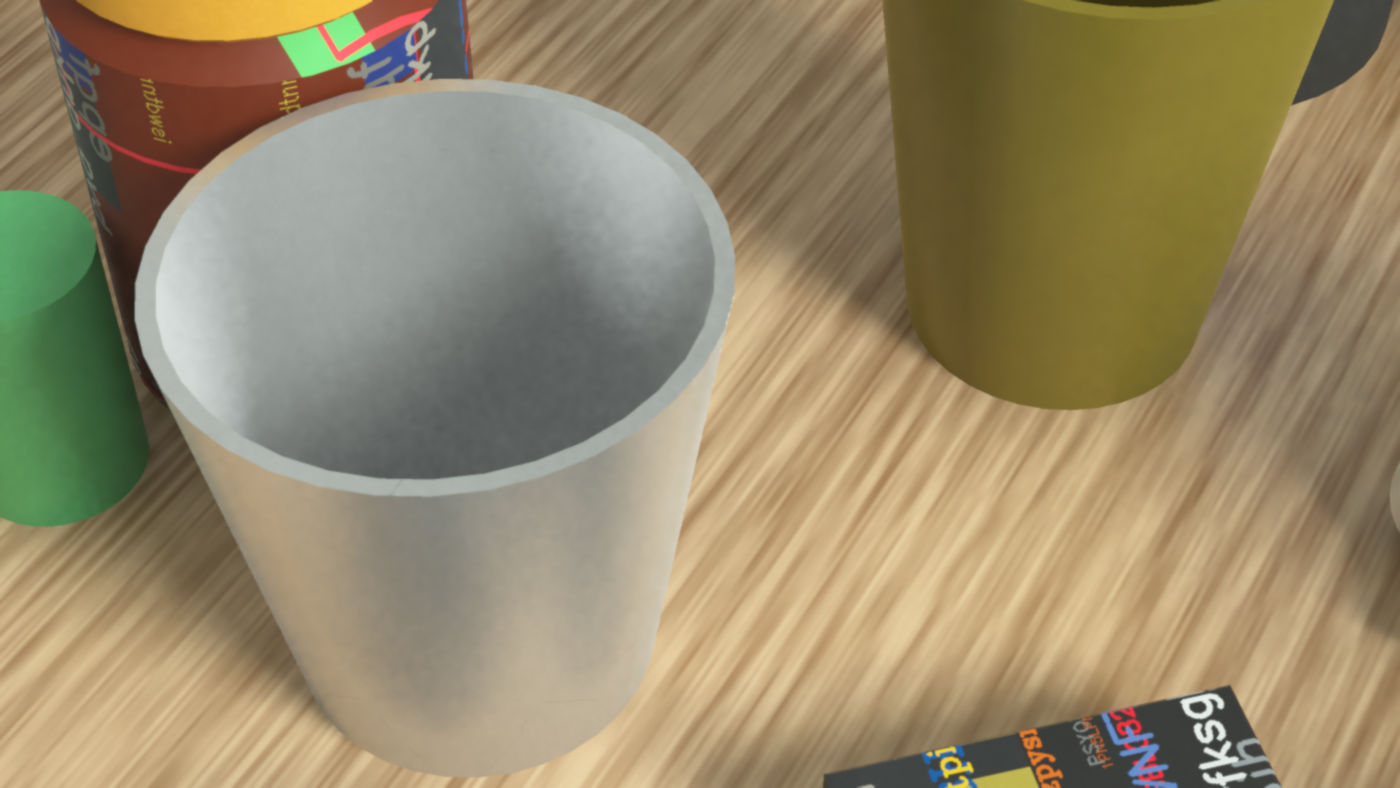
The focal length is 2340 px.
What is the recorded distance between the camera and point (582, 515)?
0.330 m

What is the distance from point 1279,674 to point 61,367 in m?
0.215

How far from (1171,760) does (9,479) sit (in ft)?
0.680

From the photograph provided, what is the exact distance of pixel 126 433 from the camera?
422mm

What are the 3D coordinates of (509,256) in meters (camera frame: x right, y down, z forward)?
(-0.032, -0.023, 0.391)

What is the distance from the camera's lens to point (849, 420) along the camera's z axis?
0.442 m

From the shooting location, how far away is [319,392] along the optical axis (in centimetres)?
39.5

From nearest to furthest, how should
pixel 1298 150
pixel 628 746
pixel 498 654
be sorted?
pixel 498 654 → pixel 628 746 → pixel 1298 150

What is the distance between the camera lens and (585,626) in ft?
1.174

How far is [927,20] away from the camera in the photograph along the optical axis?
38.4cm

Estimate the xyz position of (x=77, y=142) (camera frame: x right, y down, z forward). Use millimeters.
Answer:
(-107, -43, 402)

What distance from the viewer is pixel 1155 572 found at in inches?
16.39

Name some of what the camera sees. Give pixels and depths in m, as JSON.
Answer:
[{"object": "cup", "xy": [440, 357], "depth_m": 0.404}]

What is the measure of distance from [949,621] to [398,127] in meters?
0.128

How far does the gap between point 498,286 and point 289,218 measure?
39 mm

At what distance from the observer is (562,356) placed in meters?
0.401

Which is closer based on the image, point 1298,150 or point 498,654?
point 498,654

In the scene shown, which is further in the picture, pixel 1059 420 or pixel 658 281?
pixel 1059 420
